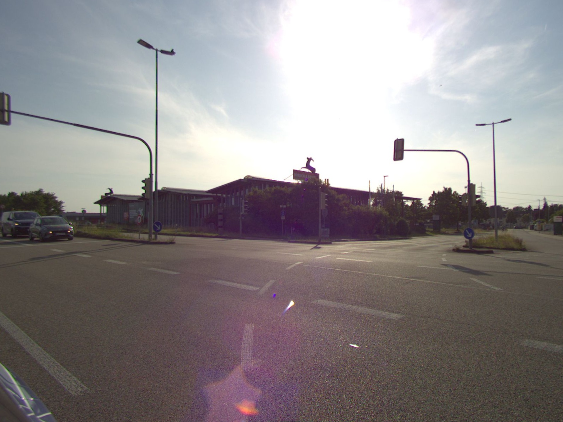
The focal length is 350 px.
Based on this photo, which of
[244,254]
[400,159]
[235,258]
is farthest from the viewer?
[400,159]

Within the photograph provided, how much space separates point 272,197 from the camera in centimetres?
3764

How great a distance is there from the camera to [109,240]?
21.7 meters

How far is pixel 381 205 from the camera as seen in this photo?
54110mm

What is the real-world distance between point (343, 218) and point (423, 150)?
2135 cm

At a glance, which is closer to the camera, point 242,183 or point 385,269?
point 385,269

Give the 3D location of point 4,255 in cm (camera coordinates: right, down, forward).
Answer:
(-1093, 173, 1430)

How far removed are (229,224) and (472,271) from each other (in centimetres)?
3440

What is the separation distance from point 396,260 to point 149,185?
46.2 feet

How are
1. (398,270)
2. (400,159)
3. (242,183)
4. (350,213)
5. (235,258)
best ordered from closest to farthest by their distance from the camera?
(398,270)
(235,258)
(400,159)
(350,213)
(242,183)

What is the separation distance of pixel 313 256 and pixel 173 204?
2563 inches

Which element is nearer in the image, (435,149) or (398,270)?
(398,270)

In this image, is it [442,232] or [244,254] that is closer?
[244,254]

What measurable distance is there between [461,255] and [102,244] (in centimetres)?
1759

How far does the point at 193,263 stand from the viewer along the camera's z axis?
11.0m

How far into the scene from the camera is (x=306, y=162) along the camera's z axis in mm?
51857

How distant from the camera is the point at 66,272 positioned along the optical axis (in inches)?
379

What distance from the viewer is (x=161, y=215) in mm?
77004

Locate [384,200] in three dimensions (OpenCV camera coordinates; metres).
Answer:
(16.10, -1.58, 54.48)

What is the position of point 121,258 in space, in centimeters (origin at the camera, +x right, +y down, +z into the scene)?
(-568, 164, 1270)

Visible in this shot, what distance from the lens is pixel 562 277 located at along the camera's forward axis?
8358mm

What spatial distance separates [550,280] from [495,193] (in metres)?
20.0

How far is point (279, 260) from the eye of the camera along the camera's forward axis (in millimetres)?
11316
